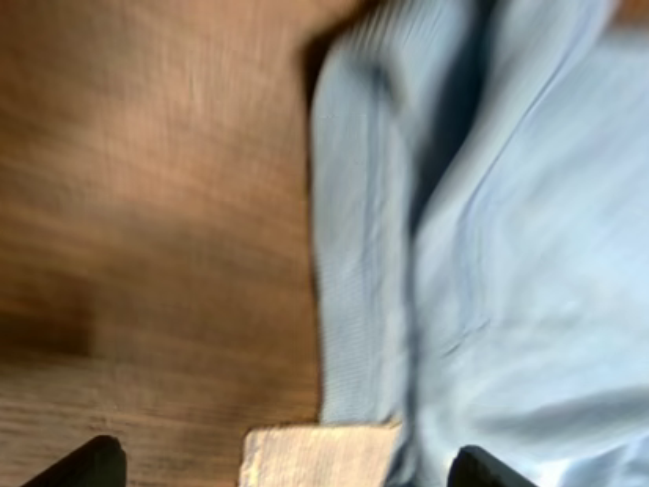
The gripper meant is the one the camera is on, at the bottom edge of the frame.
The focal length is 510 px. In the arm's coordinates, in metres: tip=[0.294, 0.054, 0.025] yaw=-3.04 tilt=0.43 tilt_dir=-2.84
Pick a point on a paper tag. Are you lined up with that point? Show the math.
Paper tag: at (311, 464)
Going straight down, the gripper lands at: (227, 371)
Error right in the image: about 0.025 m
Error up in the image: about -0.036 m
Image right, in the arm's axes = (cos(yaw), sin(yaw)) = (cos(-3.04), sin(-3.04)) = (-0.995, -0.101)
Image up, in the arm's axes = (-sin(yaw), cos(yaw)) = (0.101, -0.995)
Move = error right * image right + error up * image up = 0.025 * (-0.995, -0.101) + (-0.036) * (0.101, -0.995) = (-0.029, 0.033) m
New position = tip + move = (0.294, 0.054) + (-0.029, 0.033) = (0.265, 0.087) m
Distance to move = sqrt((-0.029)^2 + 0.033^2) = 0.044 m
Lined up (within 0.02 m)? 0.044 >= 0.02, so no
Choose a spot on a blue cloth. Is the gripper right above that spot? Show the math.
Blue cloth: at (552, 164)
Going straight down, the gripper lands at: (227, 371)
Error right in the image: about 0.096 m
Error up in the image: about 0.046 m
Image right, in the arm's axes = (cos(yaw), sin(yaw)) = (cos(-3.04), sin(-3.04)) = (-0.995, -0.101)
Image up, in the arm's axes = (-sin(yaw), cos(yaw)) = (0.101, -0.995)
Move = error right * image right + error up * image up = 0.096 * (-0.995, -0.101) + 0.046 * (0.101, -0.995) = (-0.091, -0.055) m
New position = tip + move = (0.294, 0.054) + (-0.091, -0.055) = (0.203, -0.001) m
Distance to move = sqrt((-0.091)^2 + (-0.055)^2) = 0.106 m
Lined up (within 0.02 m)? 0.106 >= 0.02, so no
